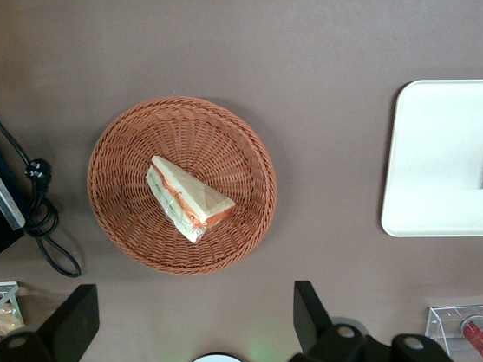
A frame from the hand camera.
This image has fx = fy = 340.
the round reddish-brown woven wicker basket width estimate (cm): 29
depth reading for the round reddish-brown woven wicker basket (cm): 54
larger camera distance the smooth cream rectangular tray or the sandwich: smooth cream rectangular tray
